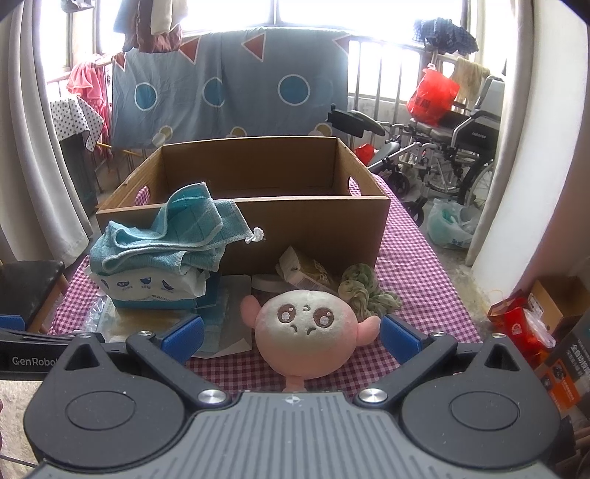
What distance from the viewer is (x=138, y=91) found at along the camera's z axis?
4.744ft

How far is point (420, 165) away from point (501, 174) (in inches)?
14.75

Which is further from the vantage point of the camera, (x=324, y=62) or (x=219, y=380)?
(x=324, y=62)

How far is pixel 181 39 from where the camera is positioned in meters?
1.164

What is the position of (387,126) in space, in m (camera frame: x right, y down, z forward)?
(0.507, -0.676, 1.326)

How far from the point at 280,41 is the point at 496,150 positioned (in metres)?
1.333

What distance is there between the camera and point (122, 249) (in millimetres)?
210

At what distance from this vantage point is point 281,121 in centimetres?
163.6

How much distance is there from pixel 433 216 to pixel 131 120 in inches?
79.08

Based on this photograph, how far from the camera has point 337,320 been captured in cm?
22.1

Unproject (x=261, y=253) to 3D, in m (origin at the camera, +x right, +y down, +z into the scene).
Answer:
(-0.037, 0.003, 0.323)

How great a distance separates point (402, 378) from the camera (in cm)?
6.7

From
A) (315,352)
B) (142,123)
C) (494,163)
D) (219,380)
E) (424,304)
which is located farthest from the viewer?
(142,123)

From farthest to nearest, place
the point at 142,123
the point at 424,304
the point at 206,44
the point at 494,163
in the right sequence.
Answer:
the point at 142,123 → the point at 206,44 → the point at 494,163 → the point at 424,304

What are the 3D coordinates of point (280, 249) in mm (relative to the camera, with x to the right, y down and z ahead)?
(-15, -2, 323)

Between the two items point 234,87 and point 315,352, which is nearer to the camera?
point 315,352

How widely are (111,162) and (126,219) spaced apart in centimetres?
199.8

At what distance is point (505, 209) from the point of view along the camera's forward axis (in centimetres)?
80.1

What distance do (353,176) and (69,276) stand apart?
1.232m

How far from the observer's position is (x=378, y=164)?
42.60 inches

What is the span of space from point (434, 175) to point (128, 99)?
1973 mm

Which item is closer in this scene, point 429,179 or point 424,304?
point 424,304

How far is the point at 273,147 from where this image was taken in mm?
503
